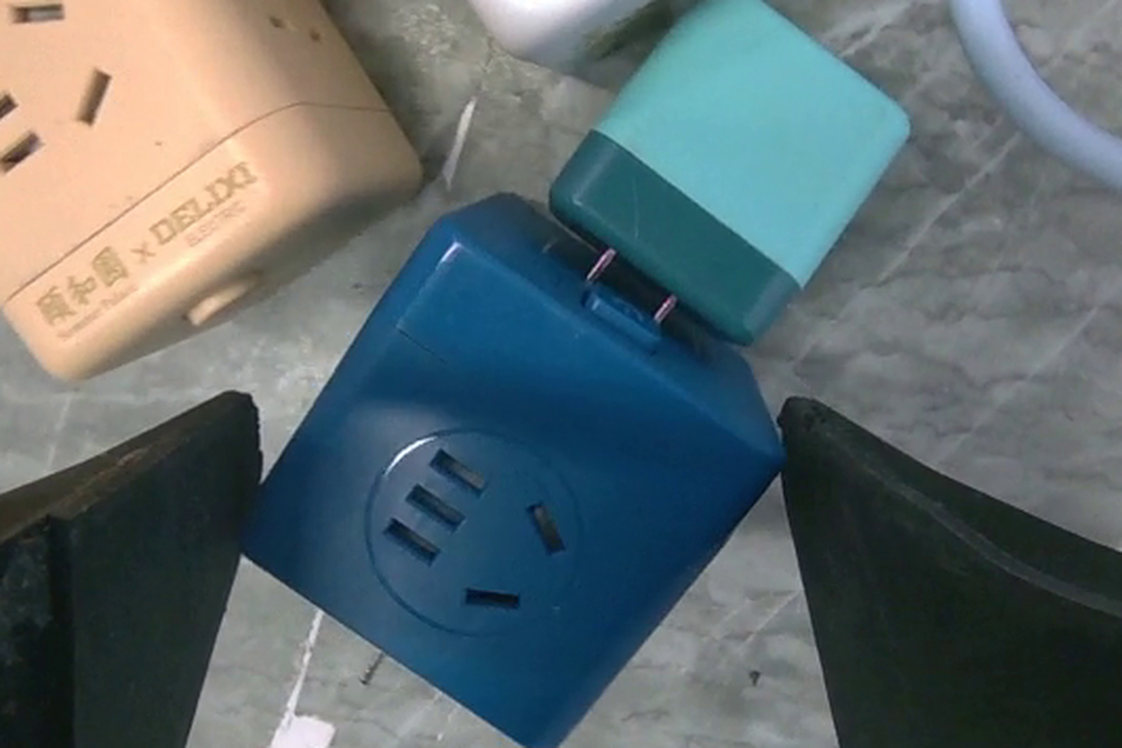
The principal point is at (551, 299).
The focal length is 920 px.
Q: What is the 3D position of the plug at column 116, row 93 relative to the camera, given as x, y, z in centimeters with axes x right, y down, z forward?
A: -5.9, -2.8, 12.3
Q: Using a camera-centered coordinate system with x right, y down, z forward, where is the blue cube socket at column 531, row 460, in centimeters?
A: -0.3, 2.2, 12.5
